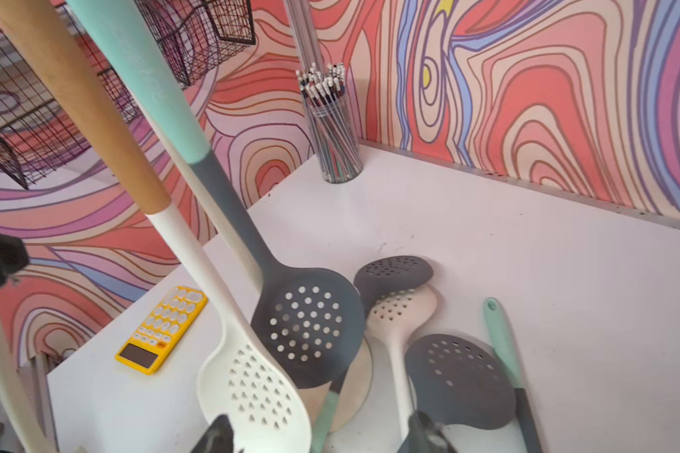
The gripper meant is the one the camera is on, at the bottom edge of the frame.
**Should the TCP slide left or right to align with the wood-handled slotted spoon seen at x=243, y=389?**
left

**Tool tip moves 30 cm along its heading. Still short of the wood-handled slotted spoon seen at x=243, y=389 afterwards? Reply YES or NO.**
NO

